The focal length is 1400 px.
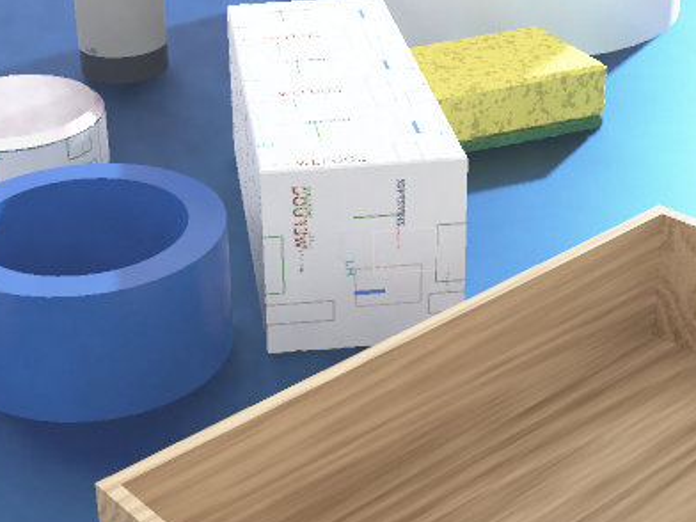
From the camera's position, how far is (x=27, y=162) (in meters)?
0.588

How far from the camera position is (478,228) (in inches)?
22.94

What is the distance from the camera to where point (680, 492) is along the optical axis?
1.399 feet

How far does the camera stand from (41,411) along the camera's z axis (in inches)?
18.13

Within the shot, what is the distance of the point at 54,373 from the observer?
45.3 centimetres

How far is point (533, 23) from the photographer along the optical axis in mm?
743

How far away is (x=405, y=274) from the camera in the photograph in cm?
49.0
